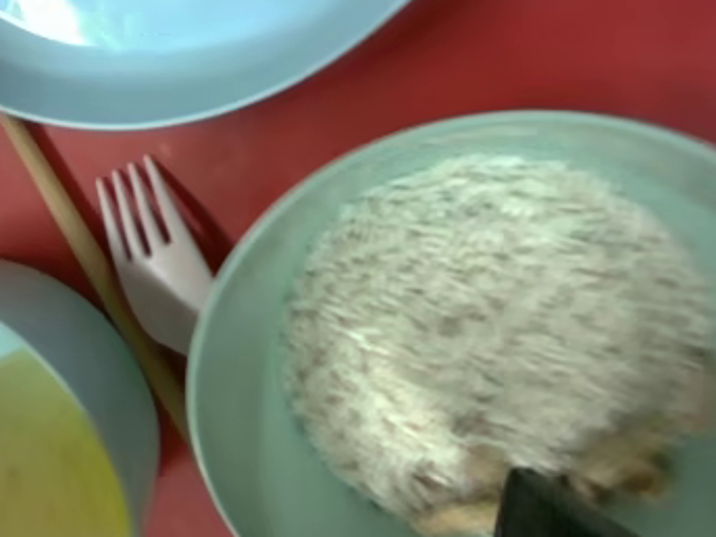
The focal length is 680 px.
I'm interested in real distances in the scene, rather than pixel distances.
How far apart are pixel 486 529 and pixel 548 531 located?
0.300 ft

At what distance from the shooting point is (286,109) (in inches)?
6.36

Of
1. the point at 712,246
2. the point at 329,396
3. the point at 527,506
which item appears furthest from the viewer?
the point at 329,396

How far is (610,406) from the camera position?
0.537 feet

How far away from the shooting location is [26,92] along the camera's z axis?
0.497 ft

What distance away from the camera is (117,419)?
6.20 inches

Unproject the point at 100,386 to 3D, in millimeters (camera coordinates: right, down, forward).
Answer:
(-62, 29, 156)

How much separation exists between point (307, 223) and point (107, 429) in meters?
0.066

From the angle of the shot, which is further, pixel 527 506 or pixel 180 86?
pixel 180 86

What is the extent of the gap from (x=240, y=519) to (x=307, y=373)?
39mm

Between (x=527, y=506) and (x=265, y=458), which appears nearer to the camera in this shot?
(x=527, y=506)

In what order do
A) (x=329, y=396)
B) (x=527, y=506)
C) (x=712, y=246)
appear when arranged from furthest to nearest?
(x=329, y=396) → (x=712, y=246) → (x=527, y=506)

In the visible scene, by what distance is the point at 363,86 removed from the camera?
0.159 meters

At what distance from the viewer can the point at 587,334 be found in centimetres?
16.2

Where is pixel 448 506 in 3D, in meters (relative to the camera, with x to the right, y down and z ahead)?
(0.021, 0.058, 0.172)

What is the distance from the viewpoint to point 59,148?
0.554ft

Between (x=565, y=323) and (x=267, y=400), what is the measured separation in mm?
71

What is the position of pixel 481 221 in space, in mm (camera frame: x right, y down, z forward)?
(27, -11, 159)

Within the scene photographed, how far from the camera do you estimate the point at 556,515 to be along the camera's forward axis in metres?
0.085

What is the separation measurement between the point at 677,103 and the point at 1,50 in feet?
0.509

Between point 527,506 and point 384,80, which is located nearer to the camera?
point 527,506

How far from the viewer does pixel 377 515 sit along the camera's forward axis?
175mm

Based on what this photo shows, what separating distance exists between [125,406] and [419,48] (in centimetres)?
11.1
